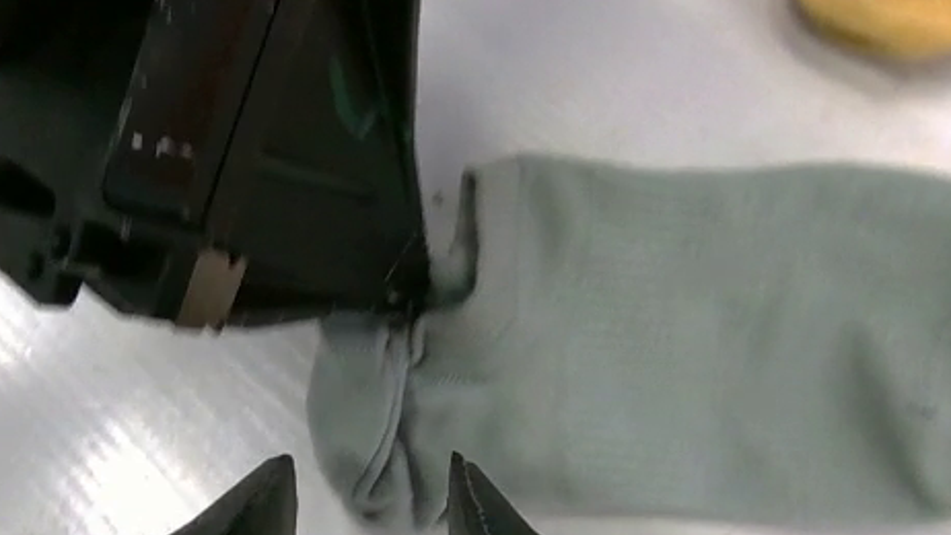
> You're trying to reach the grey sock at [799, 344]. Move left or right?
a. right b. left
a
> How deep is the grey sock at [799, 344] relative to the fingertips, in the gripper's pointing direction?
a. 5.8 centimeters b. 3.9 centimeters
b
